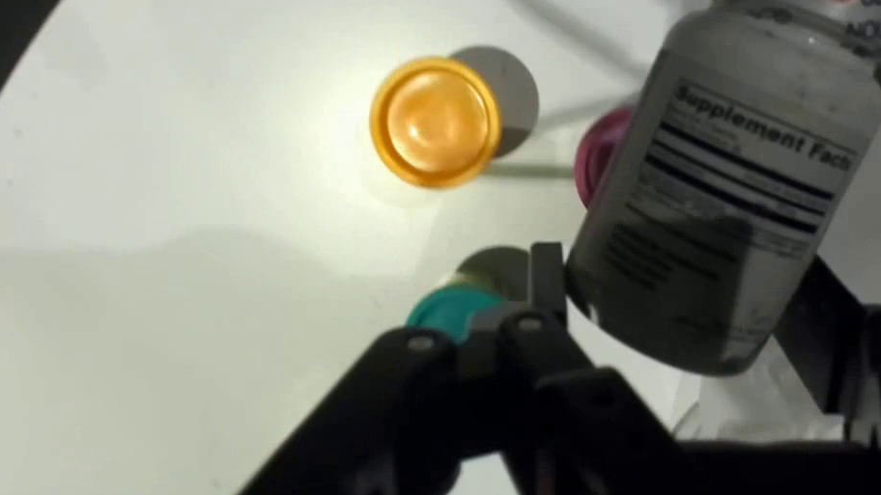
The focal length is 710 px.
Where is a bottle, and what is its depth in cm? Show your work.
Pixel: (755, 121)
Opposite edges: (641, 98), (840, 197)
Span in pixels = √((840 - 641)² + (197 - 98)²) = 222 px
True span ≈ 3.8 cm
Depth = focal length · true span / span in pixels = 710 · 3.8 / 222 = 12.2 cm
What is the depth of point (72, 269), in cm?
34.1
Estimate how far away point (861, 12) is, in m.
0.115
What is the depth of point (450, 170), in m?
0.279
